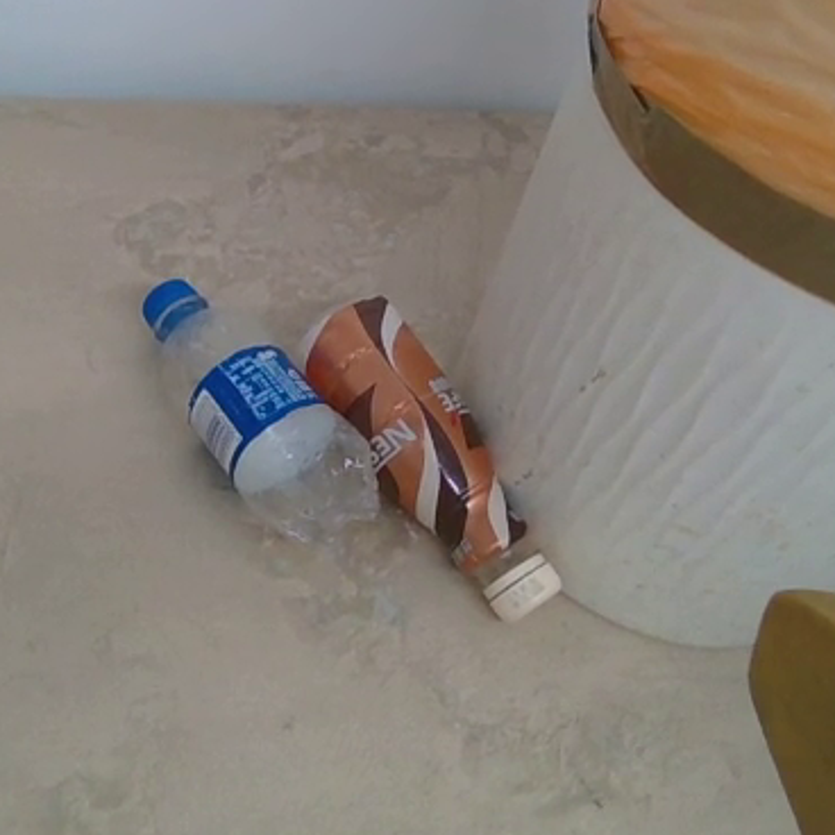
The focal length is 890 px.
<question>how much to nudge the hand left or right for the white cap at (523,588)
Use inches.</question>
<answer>right by 3.8 inches</answer>
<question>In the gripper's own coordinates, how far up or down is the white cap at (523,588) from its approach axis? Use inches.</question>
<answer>down by 8.0 inches</answer>
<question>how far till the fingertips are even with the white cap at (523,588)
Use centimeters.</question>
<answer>22.5 centimeters</answer>
